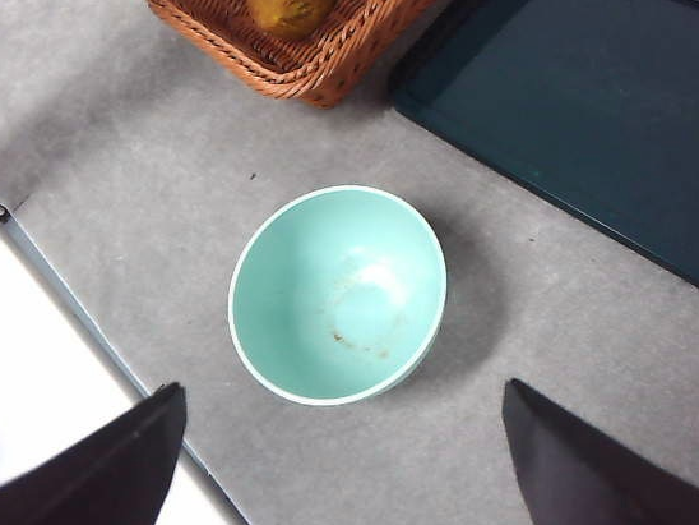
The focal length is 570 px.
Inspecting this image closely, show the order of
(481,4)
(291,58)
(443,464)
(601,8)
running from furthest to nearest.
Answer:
1. (291,58)
2. (481,4)
3. (601,8)
4. (443,464)

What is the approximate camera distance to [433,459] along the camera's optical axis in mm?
306

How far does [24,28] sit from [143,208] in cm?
28.3

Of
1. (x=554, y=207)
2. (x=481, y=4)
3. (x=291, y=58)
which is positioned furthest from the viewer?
(x=291, y=58)

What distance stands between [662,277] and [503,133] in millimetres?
124

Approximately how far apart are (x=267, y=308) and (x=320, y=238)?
0.053 metres

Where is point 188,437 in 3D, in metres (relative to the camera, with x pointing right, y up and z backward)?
(-0.099, -0.107, -0.353)

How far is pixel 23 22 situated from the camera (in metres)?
0.569

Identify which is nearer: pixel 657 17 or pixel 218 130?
pixel 657 17

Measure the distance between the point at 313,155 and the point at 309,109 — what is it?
0.130 ft

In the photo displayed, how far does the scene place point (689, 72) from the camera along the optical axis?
0.337m

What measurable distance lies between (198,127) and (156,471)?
0.379 m

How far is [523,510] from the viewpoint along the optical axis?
0.933ft

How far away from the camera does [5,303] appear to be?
43.7 centimetres

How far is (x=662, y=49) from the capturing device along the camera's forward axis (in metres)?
0.347

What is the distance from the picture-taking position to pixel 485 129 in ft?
1.196

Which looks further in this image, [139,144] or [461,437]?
[139,144]

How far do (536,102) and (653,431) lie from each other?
7.88 inches

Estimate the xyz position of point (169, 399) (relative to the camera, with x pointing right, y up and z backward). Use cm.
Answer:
(-3.5, -2.7, -11.2)

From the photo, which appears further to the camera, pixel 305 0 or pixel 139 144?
pixel 139 144

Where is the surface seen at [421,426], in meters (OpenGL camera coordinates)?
(0.039, -0.089, -0.314)

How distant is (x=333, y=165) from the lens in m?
0.395

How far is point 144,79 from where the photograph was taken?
0.484 meters
